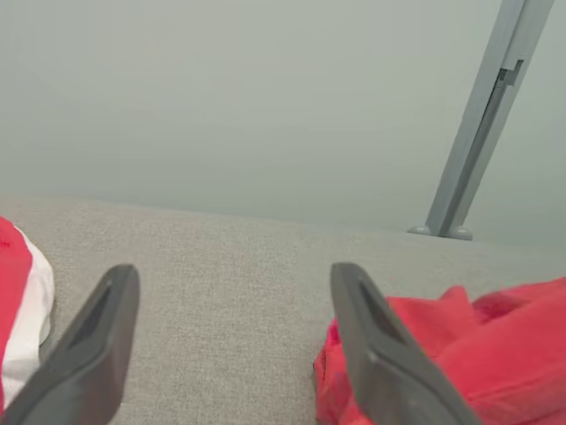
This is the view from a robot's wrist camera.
**If I'm looking through this camera, how far away is the garment at column 503, row 360?**
Around 21.3 centimetres.

**point column 24, row 319 further from lens than point column 244, row 305
Yes or no?**
no

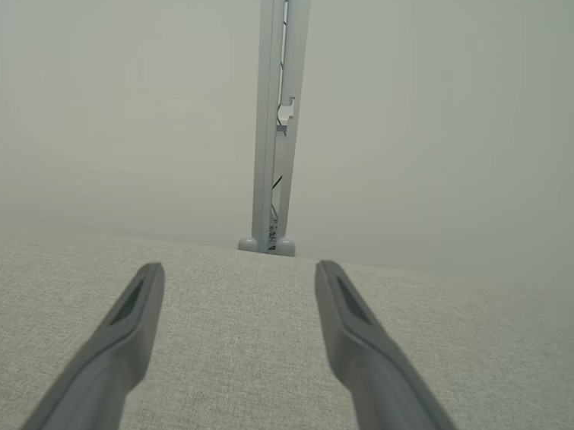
**If I'm looking through this camera, how far away is point column 467, row 6?**
Around 57.4 centimetres.

**point column 138, row 91 further from lens than point column 92, row 375
Yes or no?**
yes

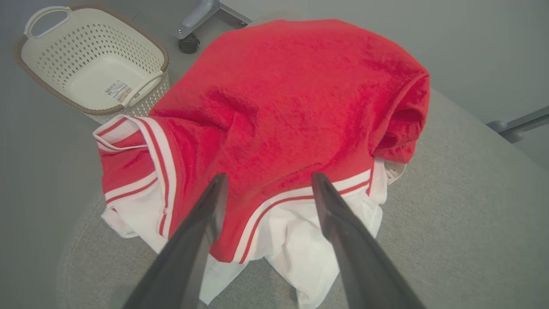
**If I'm looking through this camera, how far away is the caster wheel at column 188, row 43?**
Around 65.5 centimetres.

**the cream perforated laundry basket at column 60, row 56 further from lens than the jersey at column 278, row 107
Yes or no?**
yes

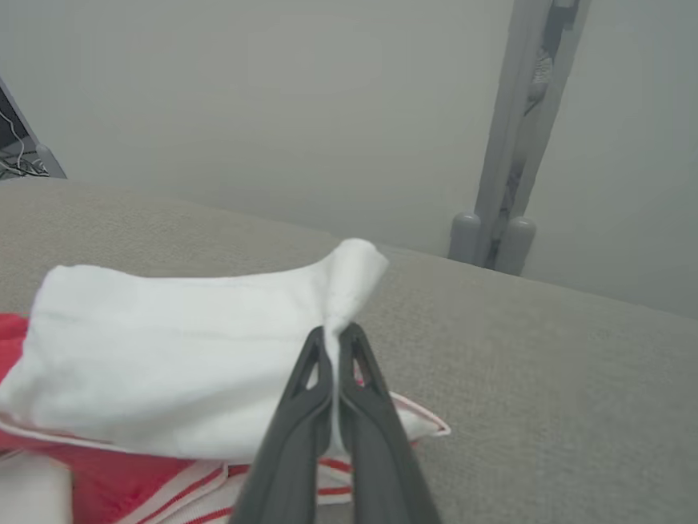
**If I'm looking through this camera, how far away is the sleeve at column 179, row 350?**
Around 11.0 centimetres.

**point column 259, row 118 further from lens than point column 118, row 195
Yes or no?**
yes

